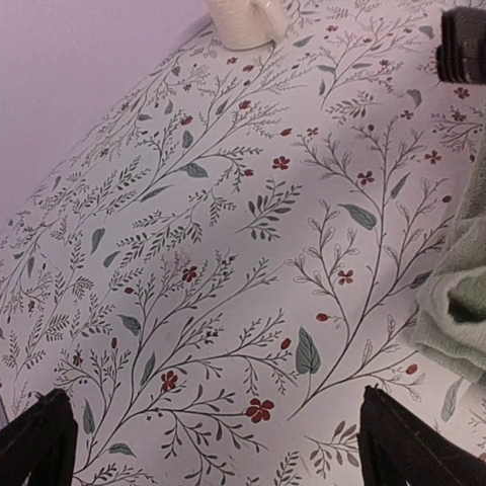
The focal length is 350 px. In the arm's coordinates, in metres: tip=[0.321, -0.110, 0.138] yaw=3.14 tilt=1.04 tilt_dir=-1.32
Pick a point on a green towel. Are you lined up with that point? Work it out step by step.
Green towel: at (478, 326)
Going straight down, the gripper lands at: (300, 416)
Offset right in the picture ~ 0.112 m
Offset up in the picture ~ 0.030 m
Picture right, in the arm's axes = (cos(yaw), sin(yaw)) = (cos(3.14), sin(3.14)) = (-1.000, 0.002)
Picture up, in the arm's axes = (-sin(yaw), cos(yaw)) = (-0.002, -1.000)
Move = offset right * picture right + offset up * picture up = 0.112 * (-1.000, 0.002) + 0.030 * (-0.002, -1.000) = (-0.112, -0.030) m
New position = tip + move = (0.321, -0.110) + (-0.112, -0.030) = (0.209, -0.140) m
Distance to move = sqrt((-0.112)**2 + (-0.030)**2) = 0.116 m
Lined up (within 0.02 m)? 0.116 >= 0.02, so no
